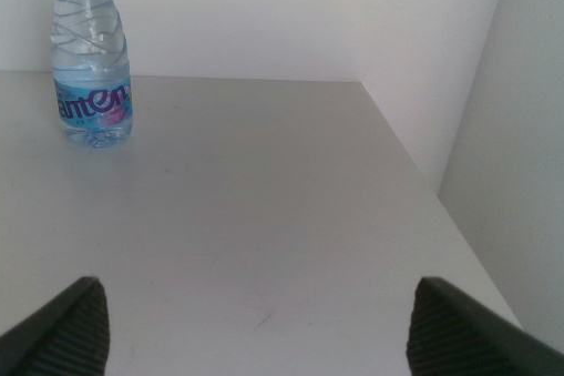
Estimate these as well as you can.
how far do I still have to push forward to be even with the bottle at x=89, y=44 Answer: 33.6 cm.
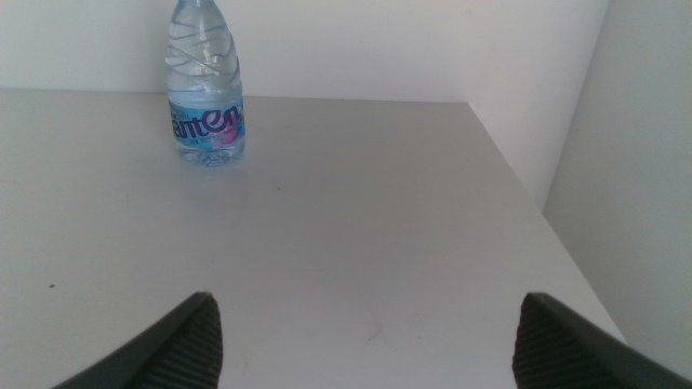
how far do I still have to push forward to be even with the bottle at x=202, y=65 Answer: 33.5 cm.
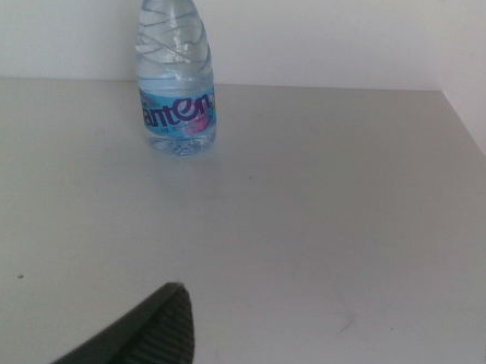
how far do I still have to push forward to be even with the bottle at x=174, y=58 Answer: 33.6 cm.
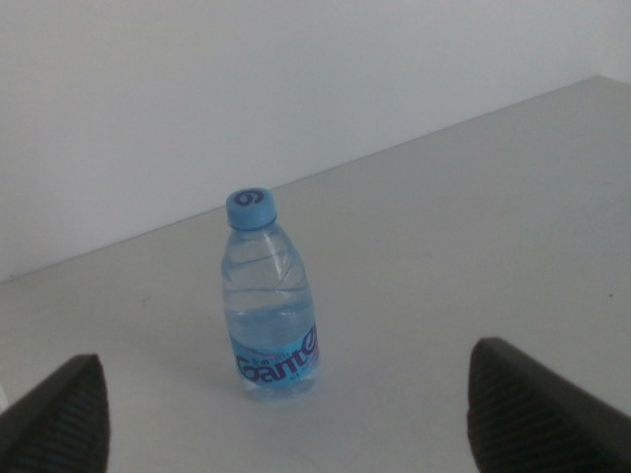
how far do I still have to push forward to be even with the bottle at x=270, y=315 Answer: 26.5 cm.
